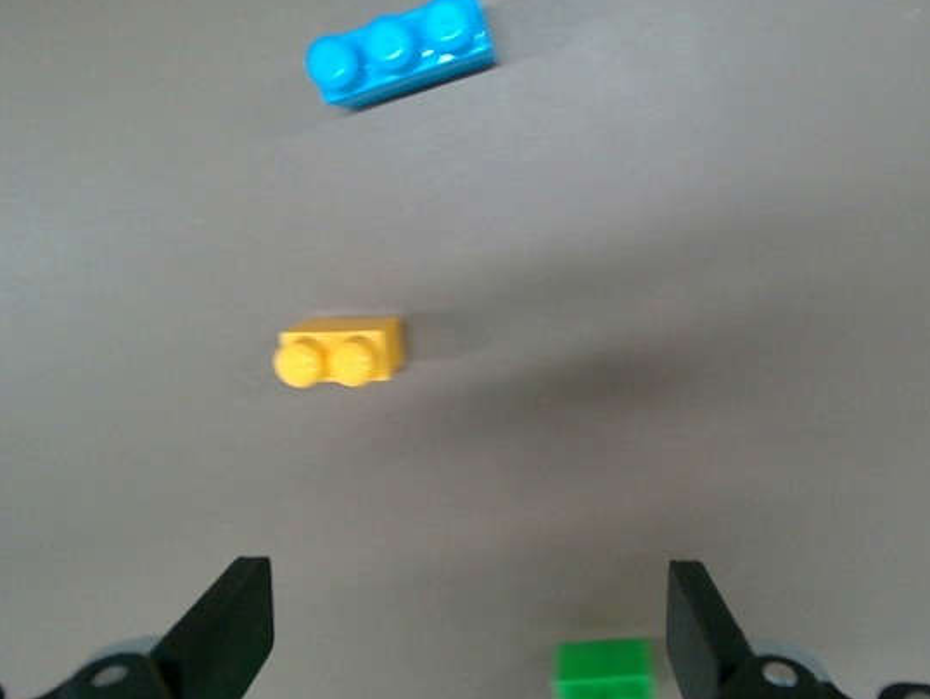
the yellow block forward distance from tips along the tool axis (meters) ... 0.221
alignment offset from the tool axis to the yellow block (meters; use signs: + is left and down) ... (0.090, -0.023)
